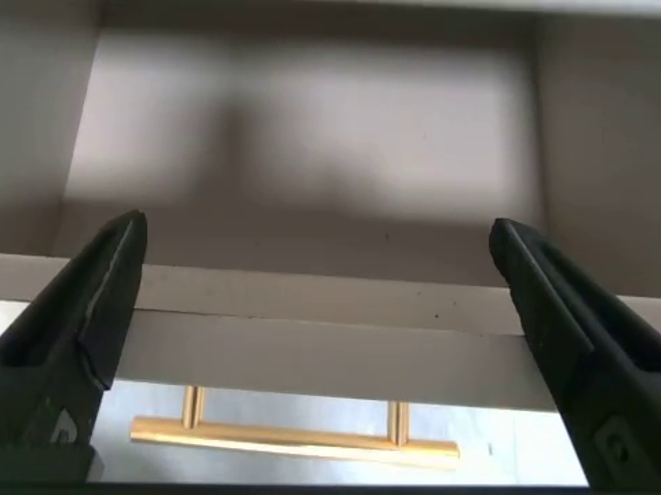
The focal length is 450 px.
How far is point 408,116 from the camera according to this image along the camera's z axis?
0.309m

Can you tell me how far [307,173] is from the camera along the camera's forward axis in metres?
0.294

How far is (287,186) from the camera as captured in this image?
292mm

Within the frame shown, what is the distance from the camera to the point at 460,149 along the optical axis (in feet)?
0.998

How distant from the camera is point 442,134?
1.007 feet

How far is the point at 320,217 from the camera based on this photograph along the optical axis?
0.284 metres

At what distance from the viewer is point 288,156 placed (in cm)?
29.7

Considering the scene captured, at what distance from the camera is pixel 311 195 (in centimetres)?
29.0

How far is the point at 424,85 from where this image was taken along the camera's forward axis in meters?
0.314

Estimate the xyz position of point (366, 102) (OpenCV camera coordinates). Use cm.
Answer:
(2.4, -9.8, 30.9)
